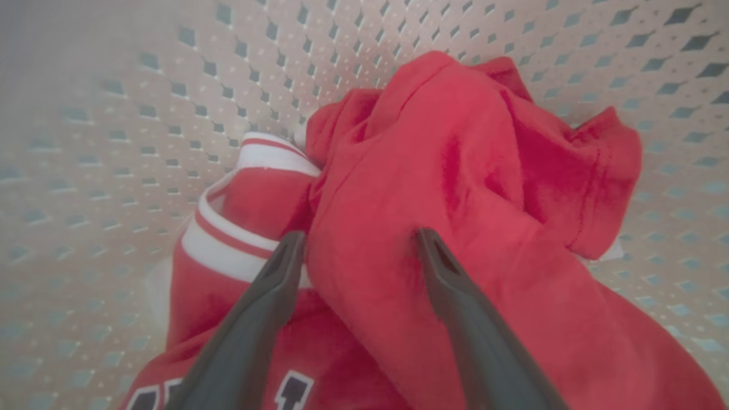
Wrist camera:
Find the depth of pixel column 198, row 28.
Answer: Roughly 10.1 cm.
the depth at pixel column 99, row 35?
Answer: Roughly 8.0 cm.
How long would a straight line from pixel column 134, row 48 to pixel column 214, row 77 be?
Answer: Roughly 3.4 cm.
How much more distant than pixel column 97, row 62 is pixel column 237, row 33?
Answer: Roughly 2.8 cm.
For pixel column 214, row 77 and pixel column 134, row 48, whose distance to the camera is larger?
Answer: Pixel column 214, row 77.
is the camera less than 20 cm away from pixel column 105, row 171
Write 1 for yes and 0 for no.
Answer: 1
